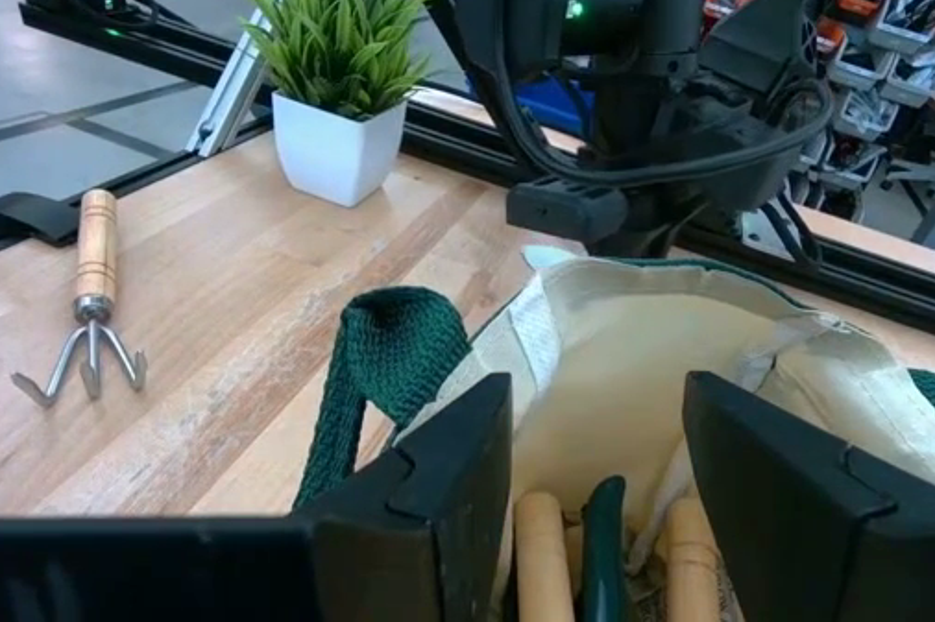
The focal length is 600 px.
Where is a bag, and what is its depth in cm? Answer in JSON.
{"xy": [612, 325], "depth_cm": 17.5}
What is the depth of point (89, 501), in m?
0.219
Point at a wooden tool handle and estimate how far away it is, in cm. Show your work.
Pixel: (542, 565)
Edge pixels: (517, 559), (564, 555)
Span in the image = sqrt((564 - 517)^2 + (559 - 555)^2) = 47 px
True span: about 1.6 cm
Distance = focal length * true span / span in the image = 600 * 1.6 / 47 = 20.4 cm
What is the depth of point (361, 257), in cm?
37.9
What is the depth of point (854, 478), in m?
0.066
